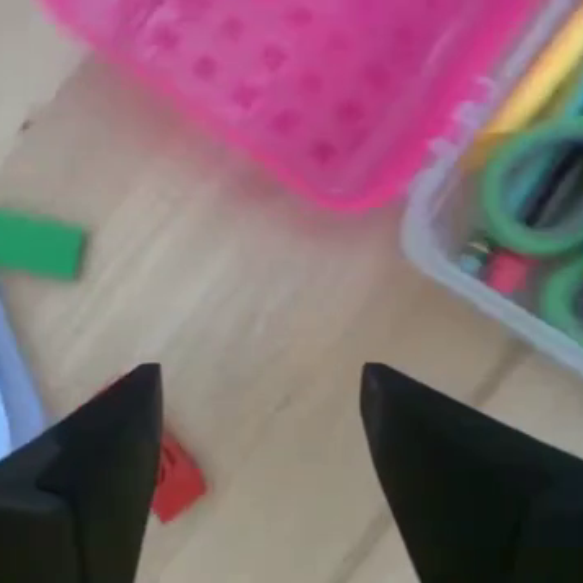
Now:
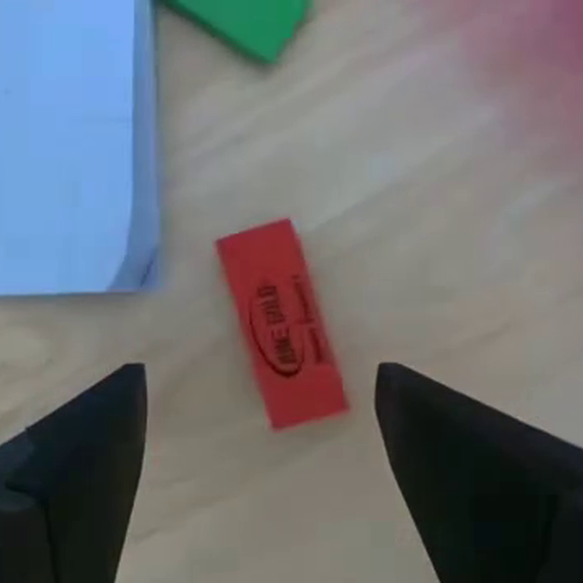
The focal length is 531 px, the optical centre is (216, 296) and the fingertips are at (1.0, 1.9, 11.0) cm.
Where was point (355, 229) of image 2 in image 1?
[173, 359]
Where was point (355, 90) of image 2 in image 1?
[136, 271]
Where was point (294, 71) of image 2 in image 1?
[94, 273]
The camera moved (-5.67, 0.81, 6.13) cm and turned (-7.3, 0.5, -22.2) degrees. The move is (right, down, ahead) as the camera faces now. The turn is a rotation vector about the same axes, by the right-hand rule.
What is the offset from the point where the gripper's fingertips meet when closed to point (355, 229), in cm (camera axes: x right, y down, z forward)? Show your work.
Same point in image 1: (173, 359)
Lens distortion: small
Corrected for the turn = (173, 359) rotated by (7.3, -0.5, 22.2) degrees = (161, 271)
Disparity in x = 161 - 355 = -194 px
Pixels from centre = 161 - 216 = -55 px
Depth = (focal length · move right - pixels from centre · move ahead) / disparity = (531 · (-5.67) - (-55) · 6.13) / (-194) = (-3010.77 - (-337.15)) / (-194) = -2673.62 / (-194) = 13.8 cm
Right of the camera = (x - centre x) · depth / focal length = (355 - 216) · 13.8 / 531 = 3.6 cm
Down from the camera = (y - centre y) · depth / focal length = (229 - 296) · 13.8 / 531 = -1.7 cm
From the fingertips = (right, down, depth) - fingertips = (3.6, -1.7, 13.8) - (1.0, 1.9, 11.0) = (2.6, -3.6, 2.8) cm
Would closing now pinch that exact spot? no
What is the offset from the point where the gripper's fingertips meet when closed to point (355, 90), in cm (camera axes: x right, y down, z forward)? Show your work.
Same point in image 1: (136, 271)
Lens distortion: small
Corrected for the turn = (136, 271) rotated by (7.3, -0.5, 22.2) degrees = (159, 174)
Disparity in x = 159 - 355 = -196 px
Pixels from centre = 159 - 216 = -57 px
Depth = (focal length · move right - pixels from centre · move ahead) / disparity = (531 · (-5.67) - (-57) · 6.13) / (-196) = (-3010.77 - (-349.41)) / (-196) = -2661.36 / (-196) = 13.6 cm
Right of the camera = (x - centre x) · depth / focal length = (355 - 216) · 13.6 / 531 = 3.6 cm
Down from the camera = (y - centre y) · depth / focal length = (90 - 296) · 13.6 / 531 = -5.3 cm
From the fingertips = (right, down, depth) - fingertips = (3.6, -5.3, 13.6) - (1.0, 1.9, 11.0) = (2.6, -7.2, 2.6) cm
Would closing now pinch that exact spot? no
